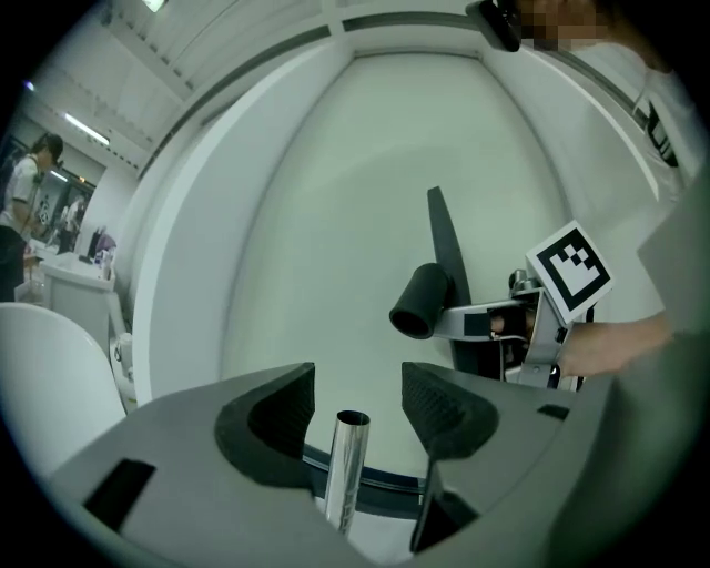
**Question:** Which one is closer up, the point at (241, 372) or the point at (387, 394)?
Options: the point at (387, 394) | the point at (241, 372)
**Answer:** the point at (387, 394)

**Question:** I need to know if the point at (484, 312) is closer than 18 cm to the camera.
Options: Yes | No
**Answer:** Yes

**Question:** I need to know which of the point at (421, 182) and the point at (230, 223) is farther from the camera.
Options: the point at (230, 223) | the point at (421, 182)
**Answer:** the point at (230, 223)

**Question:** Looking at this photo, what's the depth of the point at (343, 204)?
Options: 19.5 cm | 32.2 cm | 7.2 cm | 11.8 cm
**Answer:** 32.2 cm

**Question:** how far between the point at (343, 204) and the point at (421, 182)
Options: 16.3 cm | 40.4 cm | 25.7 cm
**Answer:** 16.3 cm

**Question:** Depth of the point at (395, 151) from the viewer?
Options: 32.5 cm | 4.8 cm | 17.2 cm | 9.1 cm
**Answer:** 32.5 cm

